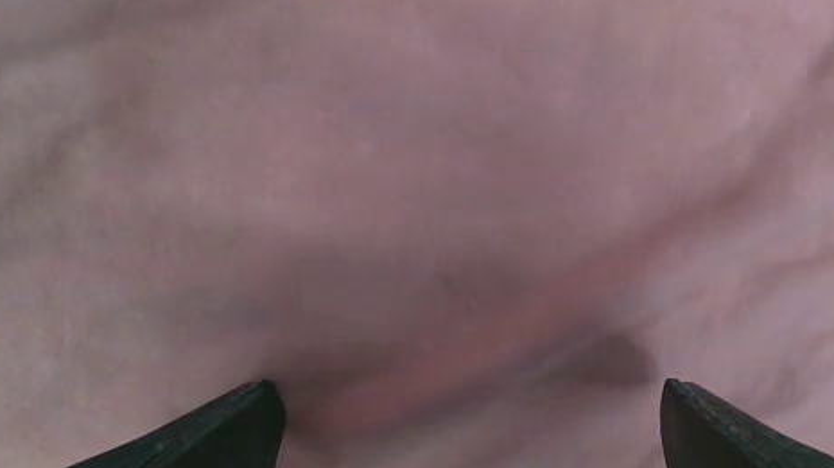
(1) If the gripper moves 5.9 centimeters in the direction it points, is it still short of the cloth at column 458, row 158, or not?
Solution: No.
(2) Gripper pointing at the cloth with under 2.6 centimeters of offset from its axis?
Solution: No.
